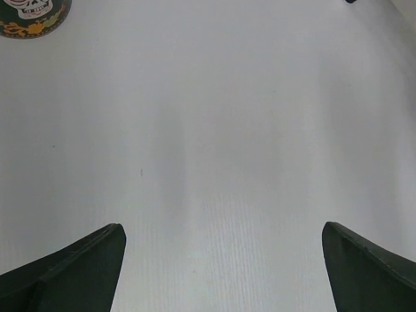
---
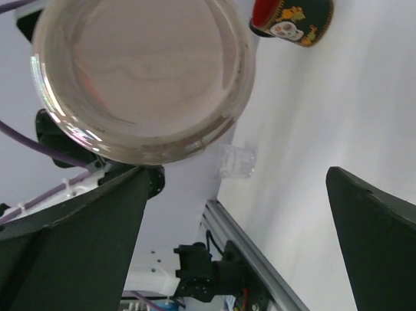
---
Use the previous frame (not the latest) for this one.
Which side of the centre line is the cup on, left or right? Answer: left
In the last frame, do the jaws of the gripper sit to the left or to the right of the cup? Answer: left
